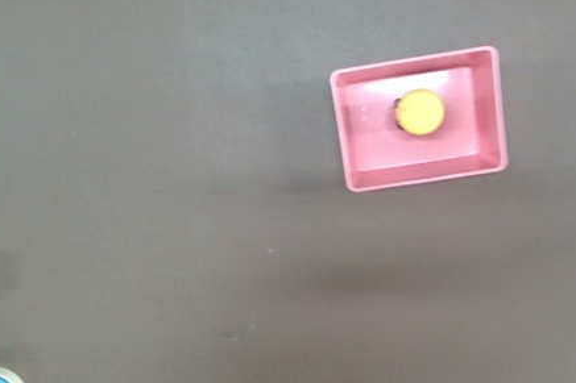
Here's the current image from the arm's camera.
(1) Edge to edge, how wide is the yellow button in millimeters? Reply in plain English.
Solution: About 42 millimeters.
